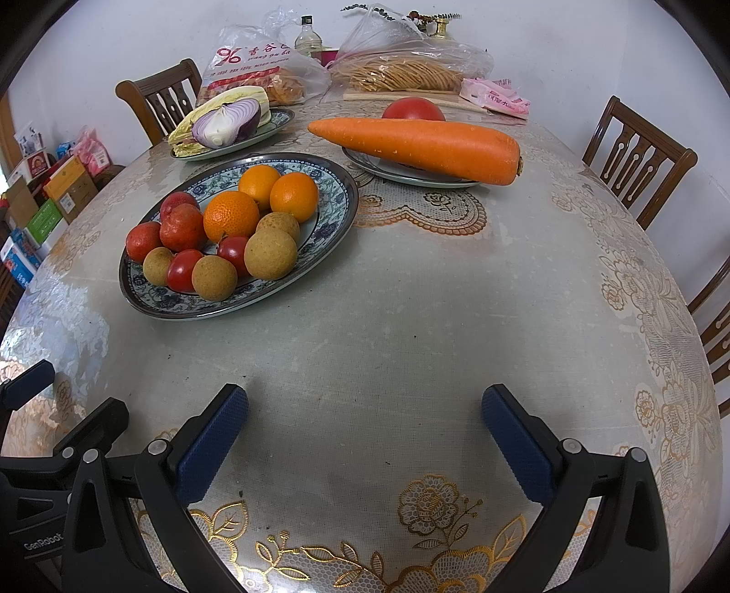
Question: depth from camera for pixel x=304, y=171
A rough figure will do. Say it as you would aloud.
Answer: twenty-one centimetres

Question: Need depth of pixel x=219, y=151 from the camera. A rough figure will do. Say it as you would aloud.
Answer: twenty-four centimetres

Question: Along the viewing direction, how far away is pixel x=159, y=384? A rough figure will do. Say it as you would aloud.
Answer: eleven centimetres

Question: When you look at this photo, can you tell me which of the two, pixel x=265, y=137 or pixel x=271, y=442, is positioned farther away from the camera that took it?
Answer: pixel x=265, y=137

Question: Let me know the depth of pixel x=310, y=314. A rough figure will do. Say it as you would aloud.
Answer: fourteen centimetres

